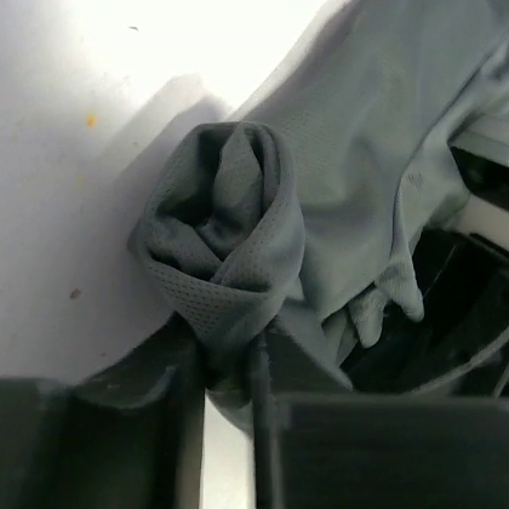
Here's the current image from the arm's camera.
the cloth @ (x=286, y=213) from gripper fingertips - 4.1 cm
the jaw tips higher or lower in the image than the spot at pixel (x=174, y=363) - higher
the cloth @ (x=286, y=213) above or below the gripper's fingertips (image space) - above
